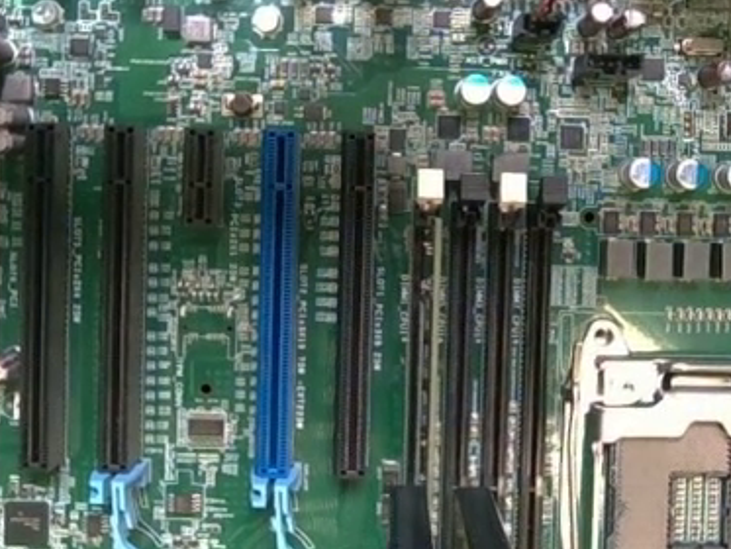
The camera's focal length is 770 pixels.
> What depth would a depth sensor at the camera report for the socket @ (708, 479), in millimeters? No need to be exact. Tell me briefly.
Depth: 213 millimetres.
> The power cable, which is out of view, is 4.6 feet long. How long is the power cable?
4.6 feet
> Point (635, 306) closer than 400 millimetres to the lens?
Yes.
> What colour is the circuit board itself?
Green
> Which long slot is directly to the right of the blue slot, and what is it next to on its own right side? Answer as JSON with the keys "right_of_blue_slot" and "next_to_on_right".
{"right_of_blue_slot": "long black slot", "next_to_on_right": "memory slots"}
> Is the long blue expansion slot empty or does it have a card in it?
Empty
